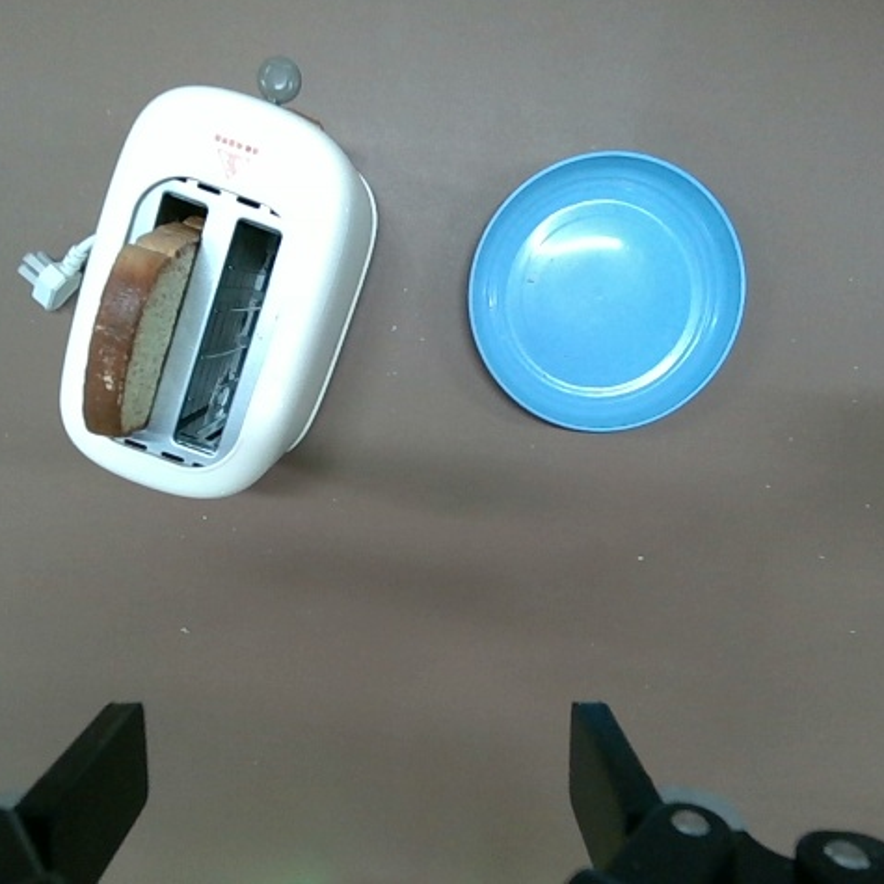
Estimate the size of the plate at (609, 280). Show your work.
True size ≈ 19.8 cm
Edges: (607, 153), (607, 430)
Apparent size = 430 - 153 = 277 px
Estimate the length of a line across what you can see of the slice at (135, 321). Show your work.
True size ≈ 10.9 cm
Edges: (103, 433), (163, 226)
Apparent size = √((163 - 103)² + (433 - 226)²) = 216 px
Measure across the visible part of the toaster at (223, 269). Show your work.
True size ≈ 21.9 cm
Edges: (149, 487), (280, 105)
Apparent size = √((280 - 149)² + (487 - 105)²) = 404 px
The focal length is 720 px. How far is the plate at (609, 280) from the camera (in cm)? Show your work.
Depth = focal length × true size / apparent size = 720 × 19.8 / 277 = 51.5 cm
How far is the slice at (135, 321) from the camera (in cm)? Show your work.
Depth = focal length × true size / apparent size = 720 × 10.9 / 216 = 36.3 cm
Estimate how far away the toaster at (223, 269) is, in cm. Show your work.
Depth = focal length × true size / apparent size = 720 × 21.9 / 404 = 39.0 cm
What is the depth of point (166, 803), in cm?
63.6
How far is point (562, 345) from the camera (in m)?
0.541
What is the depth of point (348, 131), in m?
0.522
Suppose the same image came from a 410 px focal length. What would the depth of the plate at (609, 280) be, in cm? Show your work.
Depth = focal length × true size / apparent size = 410 × 19.8 / 277 = 29.3 cm
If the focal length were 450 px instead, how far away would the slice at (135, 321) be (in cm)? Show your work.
Depth = focal length × true size / apparent size = 450 × 10.9 / 216 = 22.7 cm
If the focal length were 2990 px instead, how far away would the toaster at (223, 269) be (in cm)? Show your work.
Depth = focal length × true size / apparent size = 2990 × 21.9 / 404 = 162.1 cm
